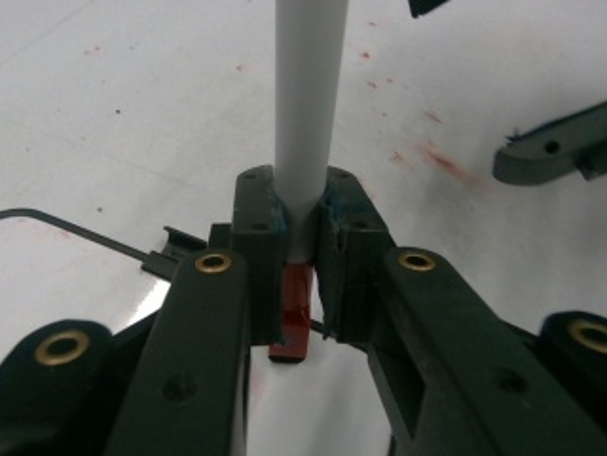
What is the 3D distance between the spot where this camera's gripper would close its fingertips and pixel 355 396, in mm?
60

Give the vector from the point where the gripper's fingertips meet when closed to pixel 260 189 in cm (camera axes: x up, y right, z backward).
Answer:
(0.5, -0.6, 1.1)

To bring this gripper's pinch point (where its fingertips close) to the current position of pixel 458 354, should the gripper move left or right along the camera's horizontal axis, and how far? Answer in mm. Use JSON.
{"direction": "right", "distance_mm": 23}

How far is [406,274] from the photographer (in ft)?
0.235

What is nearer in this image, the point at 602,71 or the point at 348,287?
the point at 348,287

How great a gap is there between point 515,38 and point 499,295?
195mm

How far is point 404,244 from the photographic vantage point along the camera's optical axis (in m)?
0.164

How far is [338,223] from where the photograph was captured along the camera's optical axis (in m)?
0.084

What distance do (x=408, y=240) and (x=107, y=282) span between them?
0.113 metres

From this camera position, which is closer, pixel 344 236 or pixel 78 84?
pixel 344 236

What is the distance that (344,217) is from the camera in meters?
0.085

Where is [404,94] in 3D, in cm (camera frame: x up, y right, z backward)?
(7.1, 5.3, -22.3)

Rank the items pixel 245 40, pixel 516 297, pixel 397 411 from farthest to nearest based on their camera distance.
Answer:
pixel 245 40, pixel 516 297, pixel 397 411

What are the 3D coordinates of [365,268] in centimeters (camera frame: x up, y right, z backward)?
(-0.8, 1.2, -8.1)

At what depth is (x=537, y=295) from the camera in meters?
0.157

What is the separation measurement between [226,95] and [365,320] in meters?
0.159

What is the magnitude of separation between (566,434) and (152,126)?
0.613 ft

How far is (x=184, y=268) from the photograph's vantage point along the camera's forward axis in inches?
2.79

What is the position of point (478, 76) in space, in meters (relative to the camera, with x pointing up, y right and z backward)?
(0.085, 0.099, -0.240)

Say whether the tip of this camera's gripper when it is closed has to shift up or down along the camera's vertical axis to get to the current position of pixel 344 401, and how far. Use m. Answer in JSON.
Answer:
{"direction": "down", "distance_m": 0.056}

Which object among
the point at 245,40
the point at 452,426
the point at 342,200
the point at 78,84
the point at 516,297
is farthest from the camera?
the point at 245,40

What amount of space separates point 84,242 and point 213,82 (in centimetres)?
11.1

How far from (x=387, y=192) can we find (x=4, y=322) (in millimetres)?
149

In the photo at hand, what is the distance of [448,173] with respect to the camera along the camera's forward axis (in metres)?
0.190

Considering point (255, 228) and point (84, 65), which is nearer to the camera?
point (255, 228)

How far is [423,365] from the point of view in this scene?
59mm

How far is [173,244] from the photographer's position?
14.7 cm
